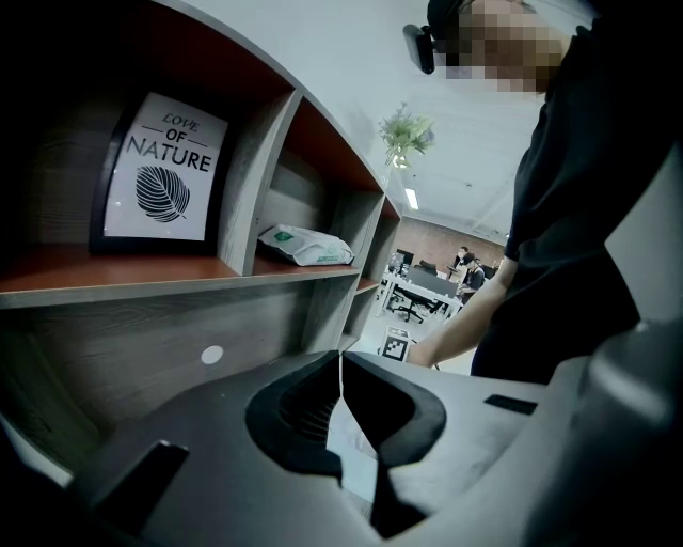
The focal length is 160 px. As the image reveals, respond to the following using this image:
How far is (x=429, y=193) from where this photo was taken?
325.4 centimetres

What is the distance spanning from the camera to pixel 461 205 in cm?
308.0

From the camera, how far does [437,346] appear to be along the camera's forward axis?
327 mm

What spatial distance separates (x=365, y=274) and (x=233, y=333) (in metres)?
0.527

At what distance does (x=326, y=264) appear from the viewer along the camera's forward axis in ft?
1.044

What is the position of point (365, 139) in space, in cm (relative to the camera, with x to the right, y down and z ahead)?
(7.9, -43.8, 43.3)

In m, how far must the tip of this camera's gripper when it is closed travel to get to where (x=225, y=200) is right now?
0.222

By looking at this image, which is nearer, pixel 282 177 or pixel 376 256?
pixel 282 177

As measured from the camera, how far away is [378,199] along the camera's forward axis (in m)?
0.384

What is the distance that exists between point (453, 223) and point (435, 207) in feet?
2.004

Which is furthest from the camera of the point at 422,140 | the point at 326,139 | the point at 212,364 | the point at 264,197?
the point at 422,140

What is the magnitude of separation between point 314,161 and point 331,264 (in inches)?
8.78

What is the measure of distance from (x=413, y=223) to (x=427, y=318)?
99.16 inches

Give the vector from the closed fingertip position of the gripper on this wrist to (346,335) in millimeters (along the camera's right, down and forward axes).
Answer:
(15, 229, 593)

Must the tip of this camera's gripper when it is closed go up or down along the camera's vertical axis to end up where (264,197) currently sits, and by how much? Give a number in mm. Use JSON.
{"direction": "up", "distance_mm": 128}

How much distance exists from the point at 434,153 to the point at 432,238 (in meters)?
2.382

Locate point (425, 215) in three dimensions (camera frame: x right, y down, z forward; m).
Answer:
(2.246, -1.563, 3.892)

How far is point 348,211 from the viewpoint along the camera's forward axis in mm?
427

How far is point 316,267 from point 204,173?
22.2cm

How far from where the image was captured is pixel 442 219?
3.689m

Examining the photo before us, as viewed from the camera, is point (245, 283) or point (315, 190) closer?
point (245, 283)

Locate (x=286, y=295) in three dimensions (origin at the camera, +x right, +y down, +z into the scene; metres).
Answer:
(-0.143, 0.057, 0.409)

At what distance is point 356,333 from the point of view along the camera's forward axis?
72.0 centimetres

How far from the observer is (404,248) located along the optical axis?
13.962ft

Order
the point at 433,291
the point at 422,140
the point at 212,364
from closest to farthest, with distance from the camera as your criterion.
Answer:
the point at 212,364 < the point at 422,140 < the point at 433,291

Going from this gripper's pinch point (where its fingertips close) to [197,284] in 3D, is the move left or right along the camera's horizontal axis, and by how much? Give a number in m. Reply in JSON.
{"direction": "left", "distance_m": 0.133}

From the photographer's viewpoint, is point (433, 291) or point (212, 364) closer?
point (212, 364)
